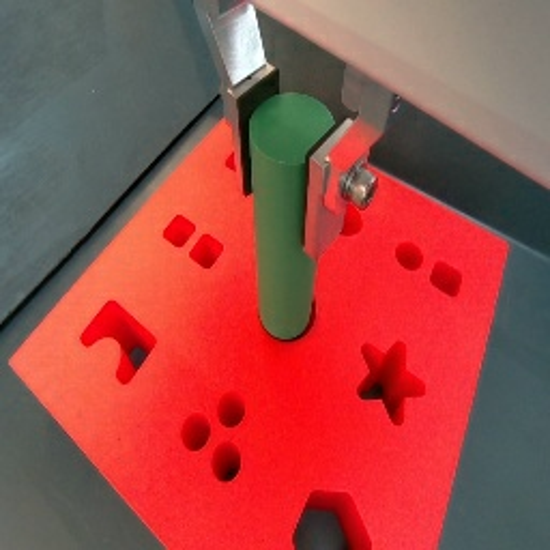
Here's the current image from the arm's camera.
How far is point 450,407 from me, looking through this camera? (in cm) 17.8
How far away from the viewer does point 482,327 sit? (in cm) 19.8
Judge whether point 80,138 lies more than 63 cm away from the camera. no
Is point 482,478 out past 8.3 cm from the camera? yes
What's the distance from my viewpoint to point 252,404? (in cm) 17.9
